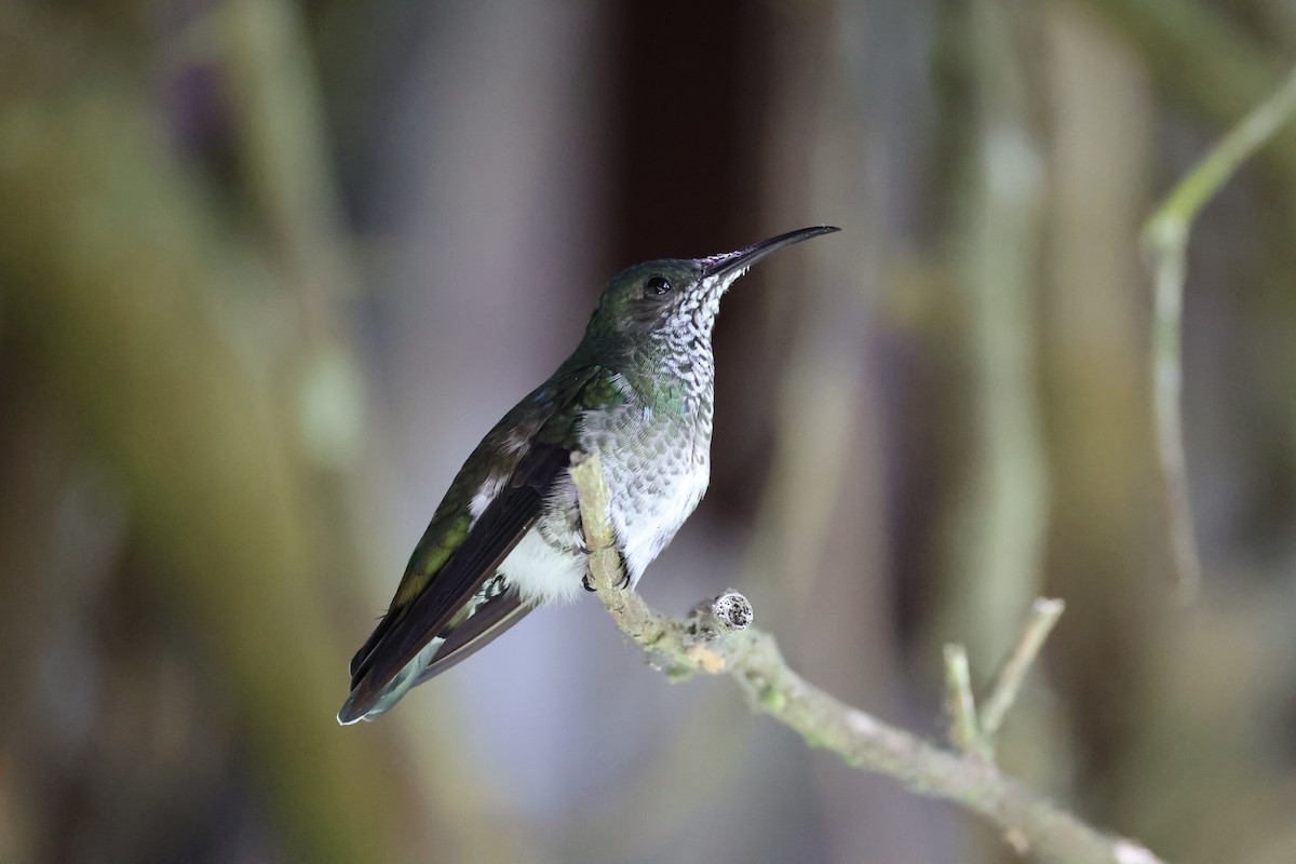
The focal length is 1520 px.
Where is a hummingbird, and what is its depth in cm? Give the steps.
Pixel: (536, 489)
Edges: (349, 723), (819, 226)
Size in the image = sqrt((819 - 349)^2 + (723 - 226)^2) = 684 px
Physical size ≈ 10.7 cm
Distance = focal length * physical size / size in the image = 1520 * 10.7 / 684 = 23.8 cm
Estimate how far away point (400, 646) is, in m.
0.22
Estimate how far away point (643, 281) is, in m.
0.25
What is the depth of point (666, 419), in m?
0.24
